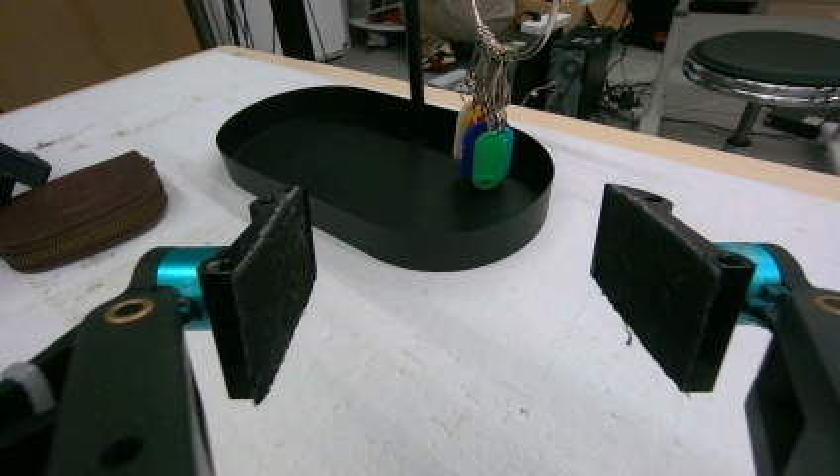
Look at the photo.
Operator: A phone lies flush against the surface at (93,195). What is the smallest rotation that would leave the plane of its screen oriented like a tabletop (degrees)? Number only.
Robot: 4
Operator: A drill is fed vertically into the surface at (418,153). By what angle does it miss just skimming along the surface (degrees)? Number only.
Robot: 89
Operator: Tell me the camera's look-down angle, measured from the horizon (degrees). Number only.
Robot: 40
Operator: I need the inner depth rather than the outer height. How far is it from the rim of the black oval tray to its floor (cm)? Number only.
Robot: 2.8
